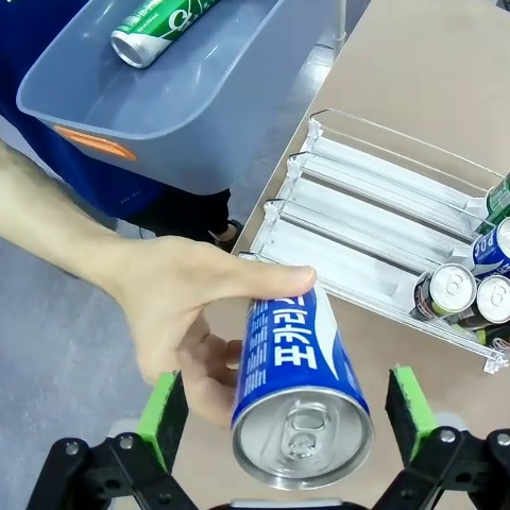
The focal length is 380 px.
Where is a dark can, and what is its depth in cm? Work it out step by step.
Location: (442, 292)
Endpoints: (436, 270), (447, 315)
Apparent size = √((447 - 436)² + (315 - 270)²) = 46 px
Physical size ≈ 4.8 cm
Depth = focal length × physical size / apparent size = 380 × 4.8 / 46 = 39.7 cm
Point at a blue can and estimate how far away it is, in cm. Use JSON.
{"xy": [301, 420], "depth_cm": 15.4}
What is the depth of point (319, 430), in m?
0.15
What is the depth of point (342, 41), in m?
1.71
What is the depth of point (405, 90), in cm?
57.9
